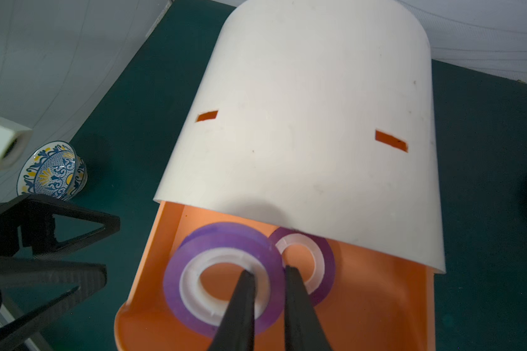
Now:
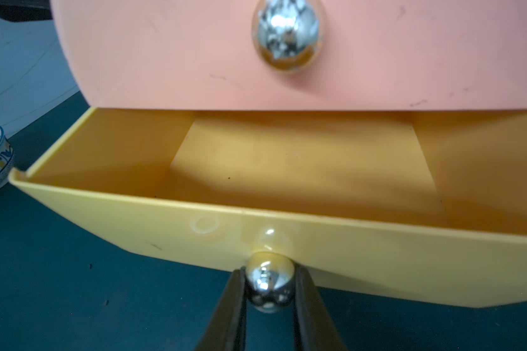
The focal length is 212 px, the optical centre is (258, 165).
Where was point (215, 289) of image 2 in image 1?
hidden
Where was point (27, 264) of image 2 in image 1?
[120, 252]
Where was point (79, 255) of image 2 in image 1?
hidden
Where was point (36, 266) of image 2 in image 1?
[126, 253]
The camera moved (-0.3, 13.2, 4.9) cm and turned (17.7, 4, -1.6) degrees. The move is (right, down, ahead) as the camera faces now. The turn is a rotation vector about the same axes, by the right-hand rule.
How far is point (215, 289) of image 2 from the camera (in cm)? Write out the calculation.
Same point in image 1: hidden, so can't triangulate
Depth: about 22.0 cm
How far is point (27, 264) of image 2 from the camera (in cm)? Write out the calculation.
Same point in image 1: (120, 252)
Lens distortion: small, but non-square pixels can throw off triangulation
Depth: about 24.9 cm
